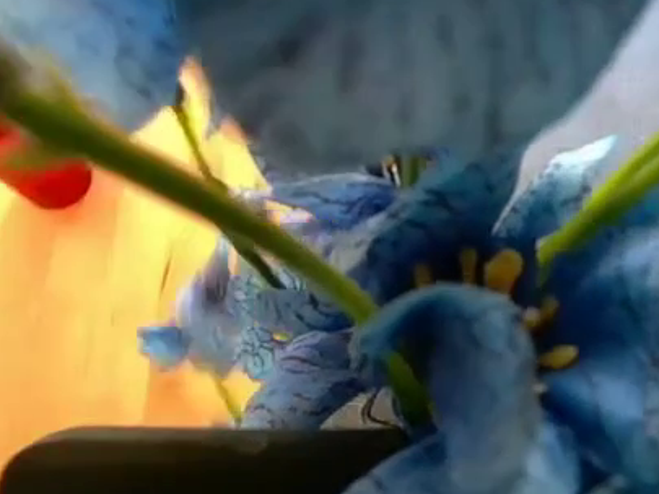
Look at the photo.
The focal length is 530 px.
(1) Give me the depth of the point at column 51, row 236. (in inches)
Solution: 17.9 inches
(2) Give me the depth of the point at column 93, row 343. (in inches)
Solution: 16.5 inches
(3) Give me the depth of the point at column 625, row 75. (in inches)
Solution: 62.7 inches
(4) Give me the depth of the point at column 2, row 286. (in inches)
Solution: 17.3 inches
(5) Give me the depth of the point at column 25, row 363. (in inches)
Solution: 16.4 inches
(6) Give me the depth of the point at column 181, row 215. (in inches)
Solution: 18.1 inches
